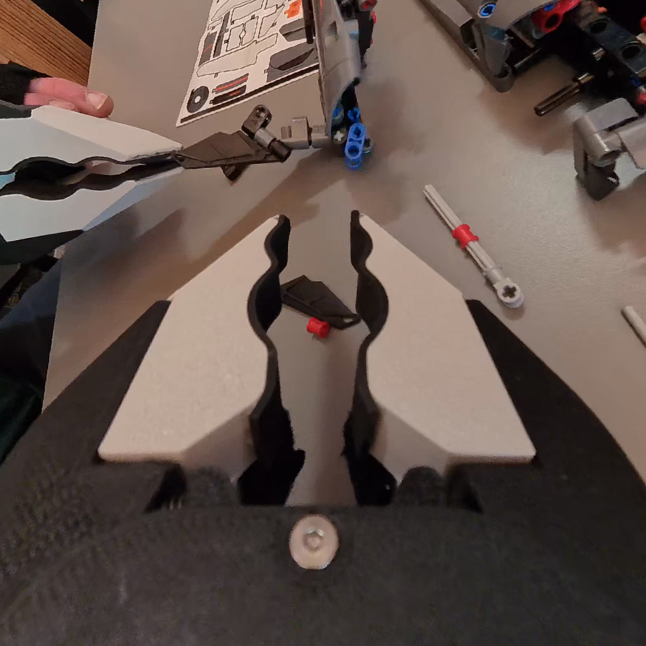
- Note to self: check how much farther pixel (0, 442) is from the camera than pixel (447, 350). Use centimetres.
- It's 22.6 cm farther away.
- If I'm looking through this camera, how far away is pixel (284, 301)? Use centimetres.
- Roughly 19.9 cm from the viewpoint.
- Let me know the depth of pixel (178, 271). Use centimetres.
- Somewhere near 25.5 cm.
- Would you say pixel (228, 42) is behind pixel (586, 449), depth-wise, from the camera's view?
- yes
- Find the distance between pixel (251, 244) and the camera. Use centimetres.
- 11.1 cm from the camera.
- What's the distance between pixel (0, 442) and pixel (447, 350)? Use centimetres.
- Best guess: 34.8 cm.
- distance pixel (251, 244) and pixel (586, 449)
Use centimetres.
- roughly 8.5 cm
